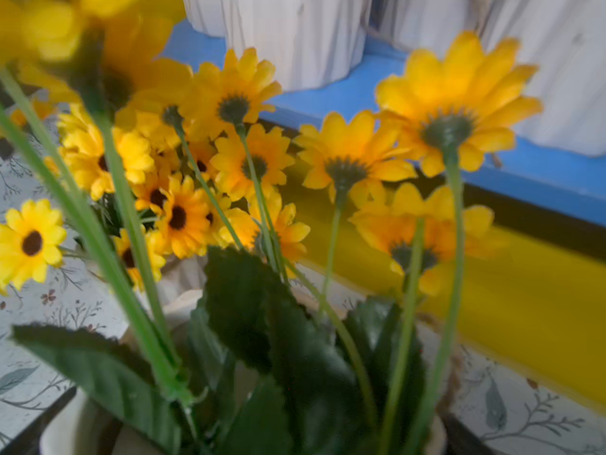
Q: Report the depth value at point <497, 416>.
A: 23.1 centimetres
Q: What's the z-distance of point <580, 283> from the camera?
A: 27.7 centimetres
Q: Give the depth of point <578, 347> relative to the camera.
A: 25.4 centimetres
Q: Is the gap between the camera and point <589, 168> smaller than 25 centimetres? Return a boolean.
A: true
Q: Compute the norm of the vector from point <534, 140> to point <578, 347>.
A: 16.3 centimetres
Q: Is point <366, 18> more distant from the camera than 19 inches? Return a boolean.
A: false
